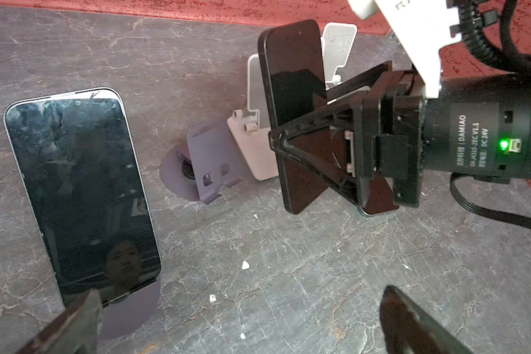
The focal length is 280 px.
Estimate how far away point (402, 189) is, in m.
0.164
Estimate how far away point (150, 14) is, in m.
0.585
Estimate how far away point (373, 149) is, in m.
0.164
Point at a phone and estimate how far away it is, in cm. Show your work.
Location: (68, 132)
Endpoints: (59, 94), (111, 302)
Apparent span = √((111 - 59)² + (302 - 94)²) = 214 px
True span ≈ 14.7 cm
Distance from the camera = focal length · true span / apparent span = 280 · 14.7 / 214 = 19.2 cm
